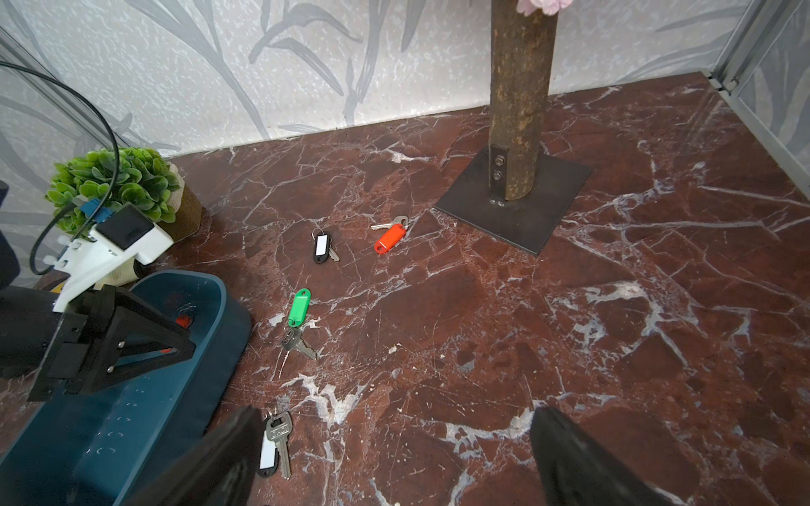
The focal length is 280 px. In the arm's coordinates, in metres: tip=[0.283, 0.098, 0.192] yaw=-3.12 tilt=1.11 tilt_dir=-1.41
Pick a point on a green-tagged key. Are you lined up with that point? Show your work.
Green-tagged key: pixel (302, 297)
Spot straight below the gripper: (454, 453)
Error right in the picture ≈ -0.173 m
Error up in the picture ≈ 0.155 m
Picture right, in the arm's axes = (cos(yaw), sin(yaw)) = (cos(-3.12), sin(-3.12)) = (-1.000, -0.022)
Picture up, in the arm's axes = (-sin(yaw), cos(yaw)) = (0.022, -1.000)
Move = error right × picture right + error up × picture up = -0.173 × (-1.000, -0.022) + 0.155 × (0.022, -1.000) = (0.176, -0.151) m
Goal = tip + move = (0.283, 0.098) + (0.176, -0.151) = (0.459, -0.053) m
Distance to move = √(0.176² + (-0.151)²) = 0.232 m
Lined up (within 0.02 m)? 0.232 ≥ 0.02, so no
